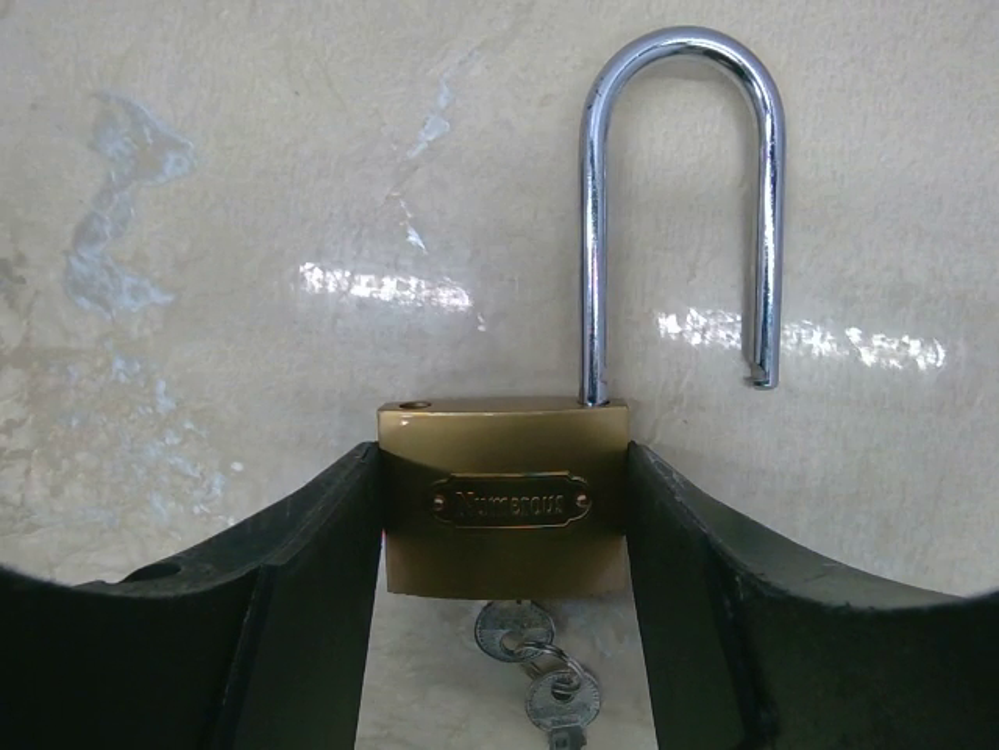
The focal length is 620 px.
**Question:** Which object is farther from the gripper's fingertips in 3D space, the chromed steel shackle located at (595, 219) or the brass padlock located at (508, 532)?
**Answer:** chromed steel shackle

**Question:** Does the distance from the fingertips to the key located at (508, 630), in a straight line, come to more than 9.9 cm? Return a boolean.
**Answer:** false

